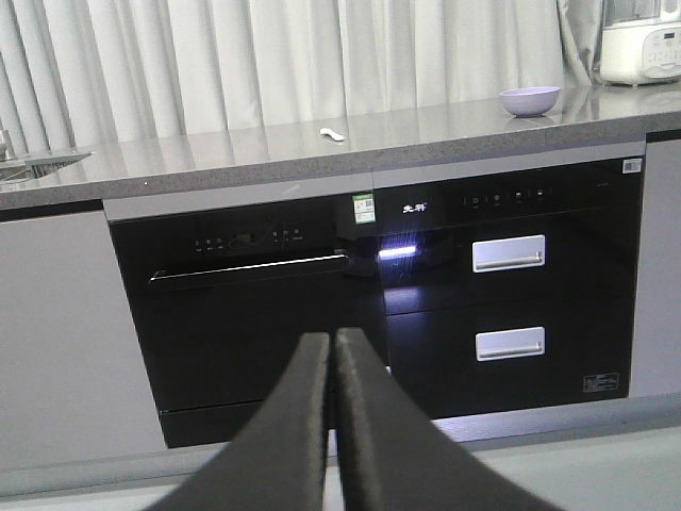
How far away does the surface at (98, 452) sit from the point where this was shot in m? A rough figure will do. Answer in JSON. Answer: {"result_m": 1.3}
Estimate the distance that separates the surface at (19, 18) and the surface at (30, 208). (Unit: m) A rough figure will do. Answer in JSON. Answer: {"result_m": 0.8}
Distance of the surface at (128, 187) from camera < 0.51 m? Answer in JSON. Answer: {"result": false}
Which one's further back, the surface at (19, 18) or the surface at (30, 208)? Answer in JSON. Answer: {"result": "surface at (19, 18)"}
